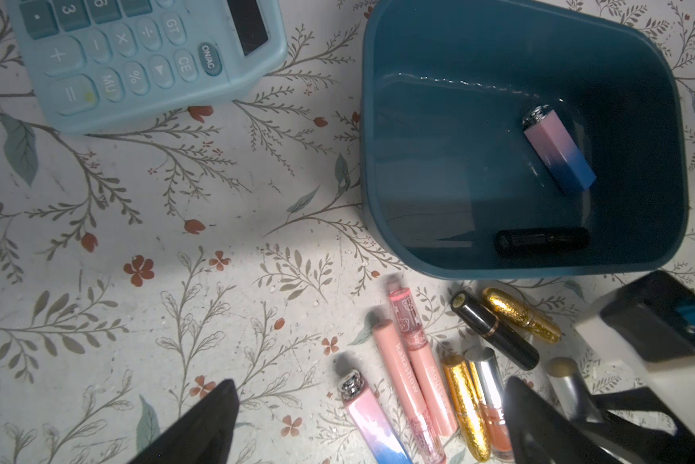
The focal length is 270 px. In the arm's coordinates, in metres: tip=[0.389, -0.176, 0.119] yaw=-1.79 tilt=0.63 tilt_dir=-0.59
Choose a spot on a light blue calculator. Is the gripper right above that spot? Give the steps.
Light blue calculator: at (119, 60)
Spot straight below the gripper: (332, 331)
Error right in the image ≈ -0.128 m
Error up in the image ≈ 0.154 m
Image right, in the arm's axes = (cos(yaw), sin(yaw)) = (cos(-1.79), sin(-1.79)) = (-0.217, -0.976)
Image up, in the arm's axes = (-sin(yaw), cos(yaw)) = (0.976, -0.217)
Move = error right × image right + error up × image up = -0.128 × (-0.217, -0.976) + 0.154 × (0.976, -0.217) = (0.178, 0.092) m
Goal = tip + move = (0.389, -0.176) + (0.178, 0.092) = (0.567, -0.084) m
Distance to move = √(0.178² + 0.092²) = 0.200 m
Lined up (within 0.02 m)? 0.200 ≥ 0.02, so no
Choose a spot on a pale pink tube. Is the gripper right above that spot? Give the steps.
Pale pink tube: at (404, 308)
Spot straight below the gripper: (332, 331)
Error right in the image ≈ 0.049 m
Error up in the image ≈ 0.015 m
Image right, in the arm's axes = (cos(yaw), sin(yaw)) = (cos(-1.79), sin(-1.79)) = (-0.217, -0.976)
Image up, in the arm's axes = (-sin(yaw), cos(yaw)) = (0.976, -0.217)
Move = error right × image right + error up × image up = 0.049 × (-0.217, -0.976) + 0.015 × (0.976, -0.217) = (0.004, -0.051) m
Goal = tip + move = (0.389, -0.176) + (0.004, -0.051) = (0.393, -0.227) m
Distance to move = √(0.004² + (-0.051)²) = 0.051 m
Lined up (within 0.02 m)? 0.051 ≥ 0.02, so no
